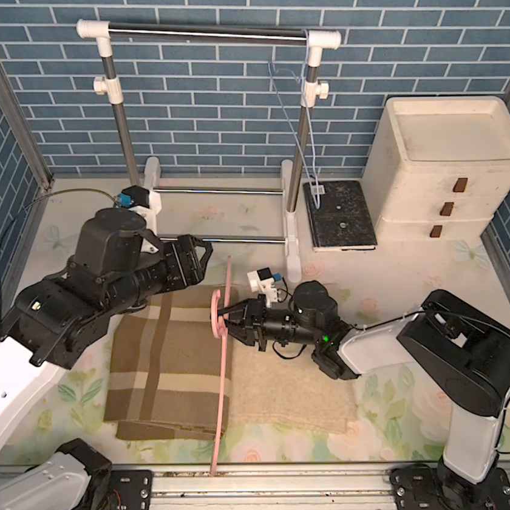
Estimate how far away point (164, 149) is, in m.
1.21
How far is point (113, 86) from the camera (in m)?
0.82
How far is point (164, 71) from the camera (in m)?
1.02
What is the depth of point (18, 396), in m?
0.41
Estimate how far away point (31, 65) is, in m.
1.01
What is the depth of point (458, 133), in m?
0.99
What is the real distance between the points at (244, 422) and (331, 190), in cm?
61.6
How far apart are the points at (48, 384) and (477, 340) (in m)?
0.48
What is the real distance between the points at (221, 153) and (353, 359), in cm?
69.0
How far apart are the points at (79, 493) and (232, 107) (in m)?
0.83
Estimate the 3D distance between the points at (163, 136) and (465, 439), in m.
0.92
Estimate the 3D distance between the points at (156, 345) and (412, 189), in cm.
62.5
